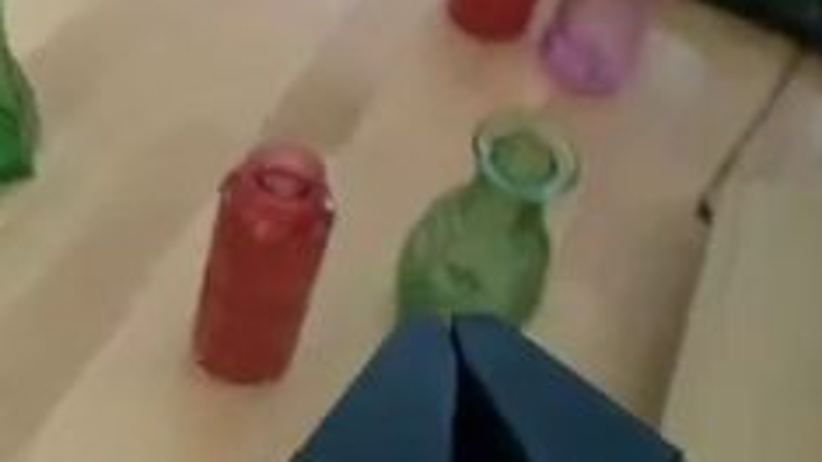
Q: Please estimate how far the green vase seen at (477, 250) lies from the red vase seen at (274, 201).
A: 11.3 cm
Q: is the red vase seen at (274, 201) thinner than 3 cm across
(yes/no)
A: no
Q: Find the distance between the red vase seen at (274, 201) and the camera.
A: 47.4 cm
